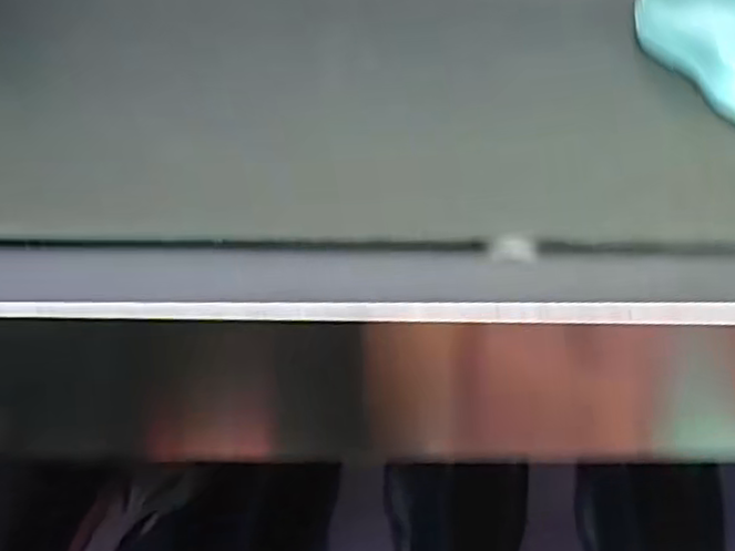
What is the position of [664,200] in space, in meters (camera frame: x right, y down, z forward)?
(0.158, -0.041, 0.389)

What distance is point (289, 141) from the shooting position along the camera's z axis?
21.45 inches

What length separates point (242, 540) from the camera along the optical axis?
2.682ft

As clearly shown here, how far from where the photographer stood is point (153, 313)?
344 millimetres

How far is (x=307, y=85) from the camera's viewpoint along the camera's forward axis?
56.5 centimetres

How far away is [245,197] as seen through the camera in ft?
1.71

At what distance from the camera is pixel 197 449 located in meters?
0.63

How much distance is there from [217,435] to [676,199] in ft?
1.34

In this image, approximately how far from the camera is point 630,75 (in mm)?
523

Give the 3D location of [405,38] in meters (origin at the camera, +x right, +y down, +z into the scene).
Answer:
(0.034, -0.174, 0.598)

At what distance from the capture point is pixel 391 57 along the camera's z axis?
587mm

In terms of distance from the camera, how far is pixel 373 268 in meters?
0.37

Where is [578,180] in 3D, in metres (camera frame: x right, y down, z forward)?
(0.119, -0.054, 0.422)
